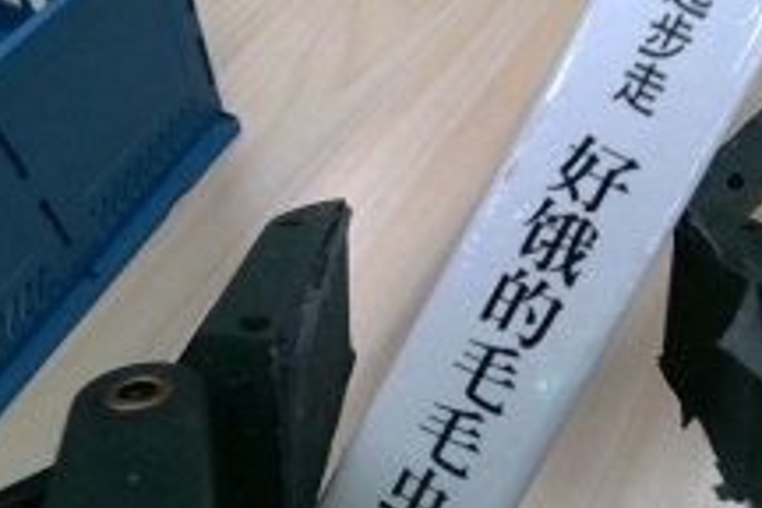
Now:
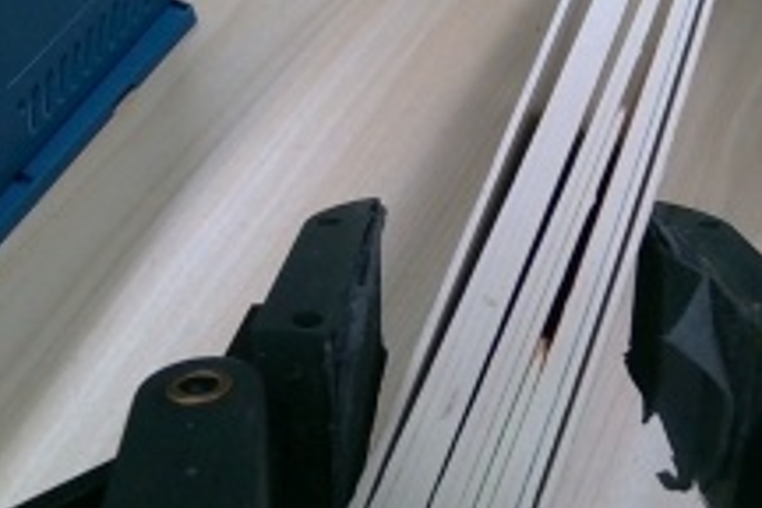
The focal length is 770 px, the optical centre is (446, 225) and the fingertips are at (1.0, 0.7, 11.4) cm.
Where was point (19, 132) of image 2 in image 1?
[89, 235]
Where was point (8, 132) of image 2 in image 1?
[80, 236]
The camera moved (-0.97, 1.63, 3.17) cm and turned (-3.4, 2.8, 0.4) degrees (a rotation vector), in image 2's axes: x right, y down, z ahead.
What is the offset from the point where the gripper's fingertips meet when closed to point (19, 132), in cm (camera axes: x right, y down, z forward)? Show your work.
Same point in image 1: (89, 235)
Lens distortion: small
Corrected for the turn = (89, 235) rotated by (3.4, -2.8, -0.4) degrees = (42, 192)
Shift in y = 192 - 132 = 60 px
Pixels from centre = 192 - 225 = -33 px
Depth = (focal length * move down - pixels from centre * move ahead) / shift = (770 * 1.63 - (-33) * 3.17) / 60 = (1255.1 - (-104.61)) / 60 = 1359.71 / 60 = 22.7 cm
Right of the camera = (x - centre x) * depth / focal length = (19 - 446) * 22.7 / 770 = -12.6 cm
Down from the camera = (y - centre y) * depth / focal length = (132 - 225) * 22.7 / 770 = -2.7 cm
From the fingertips = (right, down, depth) - fingertips = (-12.6, -2.7, 22.7) - (1.0, 0.7, 11.4) = (-13.6, -3.4, 11.3) cm
Is that point where the fingertips would close? no
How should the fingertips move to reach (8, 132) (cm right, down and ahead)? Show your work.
Same point in image 1: (80, 236)
Lens distortion: small
Corrected for the turn = (80, 236) rotated by (3.4, -2.8, -0.4) degrees = (32, 193)
Shift in y = 193 - 132 = 61 px
Pixels from centre = 193 - 225 = -32 px
Depth = (focal length * move down - pixels from centre * move ahead) / shift = (770 * 1.63 - (-32) * 3.17) / 61 = (1255.1 - (-101.44)) / 61 = 1356.54 / 61 = 22.2 cm
Right of the camera = (x - centre x) * depth / focal length = (8 - 446) * 22.2 / 770 = -12.6 cm
Down from the camera = (y - centre y) * depth / focal length = (132 - 225) * 22.2 / 770 = -2.7 cm
From the fingertips = (right, down, depth) - fingertips = (-12.6, -2.7, 22.2) - (1.0, 0.7, 11.4) = (-13.6, -3.4, 10.8) cm
Is that point where the fingertips would close? no
